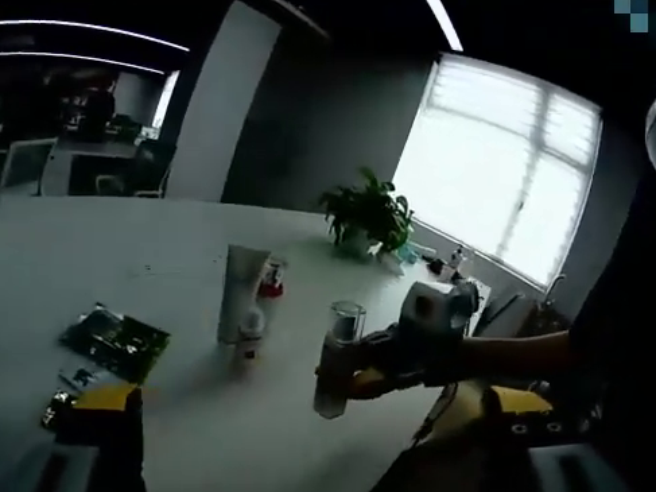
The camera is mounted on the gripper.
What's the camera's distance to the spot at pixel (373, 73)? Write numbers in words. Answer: Two thousand seven hundred five millimetres.
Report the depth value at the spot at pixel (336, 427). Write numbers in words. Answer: Three hundred forty-one millimetres.
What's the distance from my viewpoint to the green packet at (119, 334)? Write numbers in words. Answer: Three hundred thirty millimetres.
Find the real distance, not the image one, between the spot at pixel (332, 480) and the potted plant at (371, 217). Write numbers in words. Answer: Nine hundred ninety-one millimetres.
